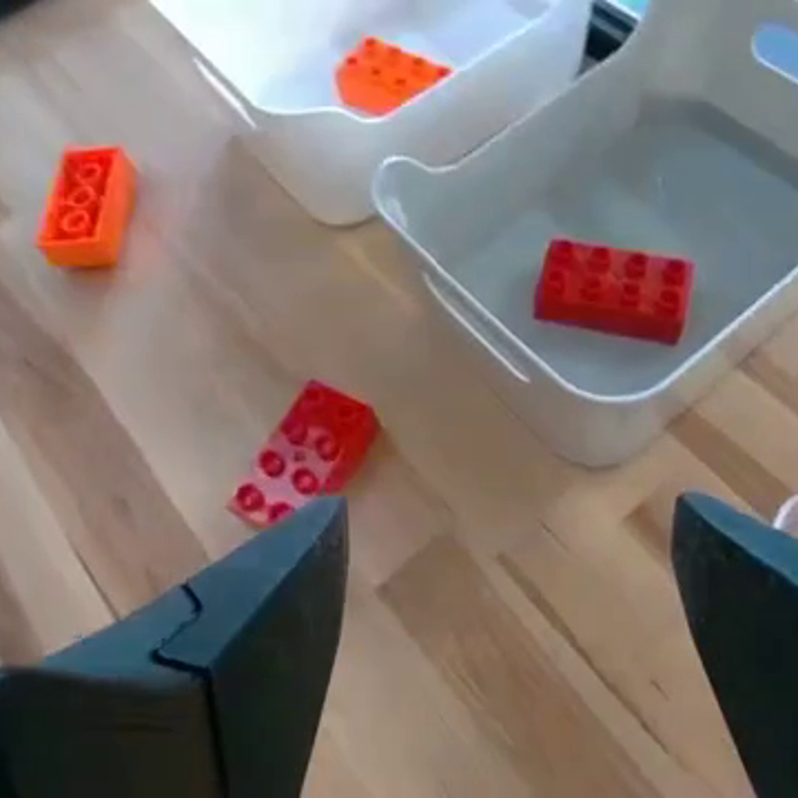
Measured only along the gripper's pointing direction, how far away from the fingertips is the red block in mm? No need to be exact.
171 millimetres

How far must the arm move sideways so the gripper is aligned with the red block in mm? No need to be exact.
70 millimetres to the left

